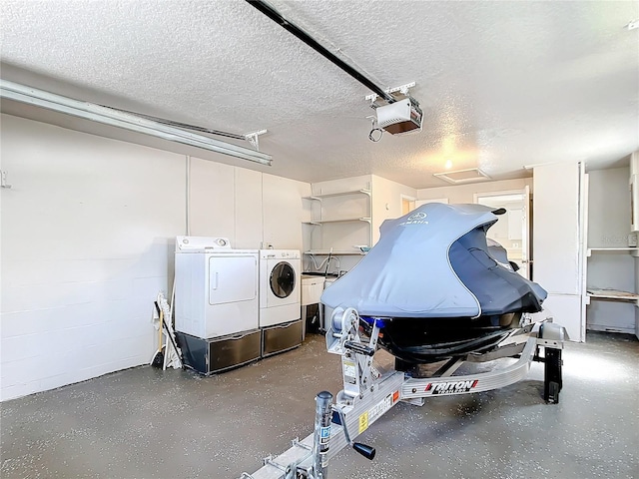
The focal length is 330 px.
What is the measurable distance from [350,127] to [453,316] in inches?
92.4

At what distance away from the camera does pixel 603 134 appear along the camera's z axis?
377 cm

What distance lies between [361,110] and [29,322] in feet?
12.5

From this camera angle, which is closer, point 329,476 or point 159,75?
point 329,476

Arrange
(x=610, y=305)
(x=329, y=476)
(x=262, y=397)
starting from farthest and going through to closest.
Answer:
(x=610, y=305), (x=262, y=397), (x=329, y=476)

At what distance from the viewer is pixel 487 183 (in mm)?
6398

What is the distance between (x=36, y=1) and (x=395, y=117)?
229 centimetres

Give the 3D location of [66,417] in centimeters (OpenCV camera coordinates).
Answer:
(-210, 148, 275)

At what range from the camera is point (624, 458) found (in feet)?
7.07

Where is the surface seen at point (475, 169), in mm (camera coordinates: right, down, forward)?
(2523, -1136, 5359)

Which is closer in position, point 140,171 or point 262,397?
point 262,397

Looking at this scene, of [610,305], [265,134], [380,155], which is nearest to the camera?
[265,134]

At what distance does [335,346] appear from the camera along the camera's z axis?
166 centimetres

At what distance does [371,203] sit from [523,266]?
264 cm

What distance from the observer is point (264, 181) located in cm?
566

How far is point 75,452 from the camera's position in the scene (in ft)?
7.49

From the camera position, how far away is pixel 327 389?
10.7 ft

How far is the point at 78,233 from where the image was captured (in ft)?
11.7

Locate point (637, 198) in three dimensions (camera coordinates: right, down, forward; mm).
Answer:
(4281, -558, 4469)

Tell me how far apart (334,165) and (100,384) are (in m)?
4.05

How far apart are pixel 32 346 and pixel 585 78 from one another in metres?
5.39

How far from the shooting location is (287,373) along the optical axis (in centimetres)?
375
